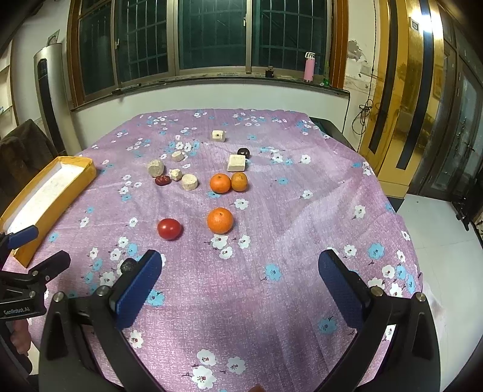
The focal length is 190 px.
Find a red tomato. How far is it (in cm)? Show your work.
Pixel: (170, 228)
Edge pixels: (169, 218), (169, 240)
Apparent size = 240 − 218 = 22 px
Actual size ≈ 2.9 cm
Depth = focal length × actual size ÷ apparent size = 190 × 2.9 ÷ 22 = 25.0 cm
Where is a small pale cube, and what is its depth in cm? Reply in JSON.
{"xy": [235, 161], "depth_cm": 35.4}
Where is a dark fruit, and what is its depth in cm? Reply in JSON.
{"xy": [163, 180], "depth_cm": 32.6}
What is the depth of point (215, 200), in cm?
30.2
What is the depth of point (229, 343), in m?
0.141
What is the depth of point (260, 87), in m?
1.176
